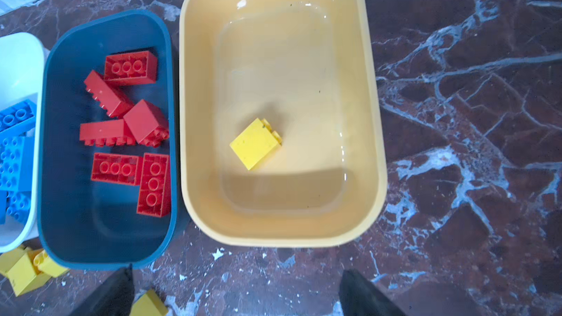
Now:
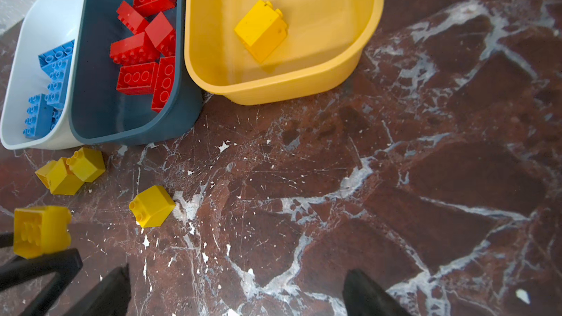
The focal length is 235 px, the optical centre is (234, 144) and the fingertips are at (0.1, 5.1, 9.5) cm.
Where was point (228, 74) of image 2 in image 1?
[219, 178]
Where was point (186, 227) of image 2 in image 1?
out of view
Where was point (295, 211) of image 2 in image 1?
out of view
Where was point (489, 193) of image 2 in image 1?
out of view
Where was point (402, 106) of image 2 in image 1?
[387, 240]
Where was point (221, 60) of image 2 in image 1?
[213, 162]
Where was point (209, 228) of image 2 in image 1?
out of view
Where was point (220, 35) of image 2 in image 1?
[211, 134]
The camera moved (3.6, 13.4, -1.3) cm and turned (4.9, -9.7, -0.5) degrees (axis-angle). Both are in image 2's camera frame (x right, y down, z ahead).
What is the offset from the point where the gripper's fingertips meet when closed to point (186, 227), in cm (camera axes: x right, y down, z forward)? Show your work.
In image 1: out of view, so can't triangulate
Depth ≈ 26.2 cm
Right of the camera ≈ -5.3 cm
Down from the camera ≈ 8.6 cm
Offset = (right, down, depth) - fingertips = (-5.3, 8.6, 26.2) - (0.1, 5.1, 9.5) = (-5.4, 3.5, 16.7) cm
Would the fingertips close on that exact spot? no
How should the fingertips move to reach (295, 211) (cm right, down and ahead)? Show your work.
In image 1: out of view, so can't triangulate
Depth ≈ 21.8 cm
Right of the camera ≈ 5.7 cm
Down from the camera ≈ 5.8 cm
Offset = (right, down, depth) - fingertips = (5.7, 5.8, 21.8) - (0.1, 5.1, 9.5) = (5.6, 0.7, 12.3) cm
Would the fingertips close on that exact spot? no
